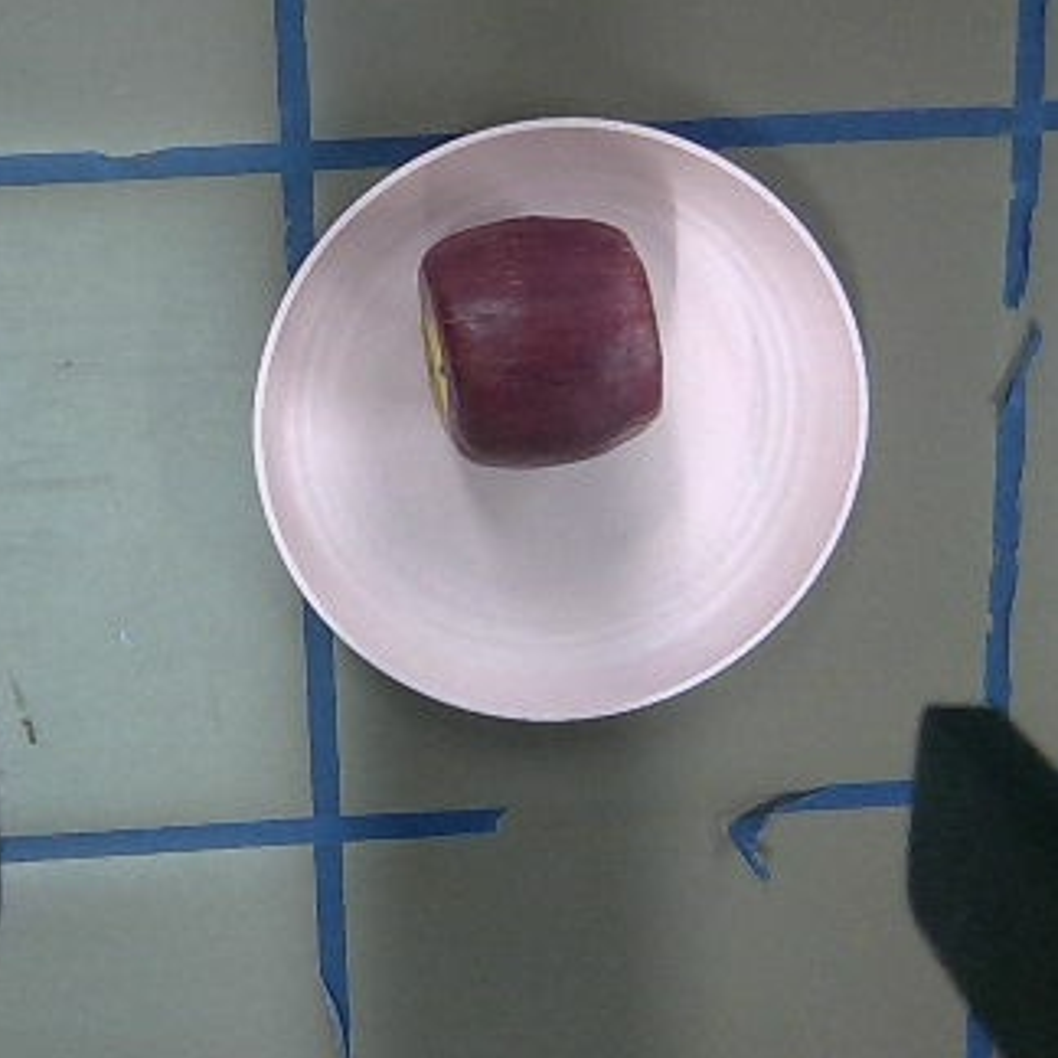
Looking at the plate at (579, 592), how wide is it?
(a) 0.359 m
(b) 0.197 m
b
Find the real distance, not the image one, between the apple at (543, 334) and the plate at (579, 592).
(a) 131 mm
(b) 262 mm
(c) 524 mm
a
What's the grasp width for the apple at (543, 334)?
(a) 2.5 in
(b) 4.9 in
a
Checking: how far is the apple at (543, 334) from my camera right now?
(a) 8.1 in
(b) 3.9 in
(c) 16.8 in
c
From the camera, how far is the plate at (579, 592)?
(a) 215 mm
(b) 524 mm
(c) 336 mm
b
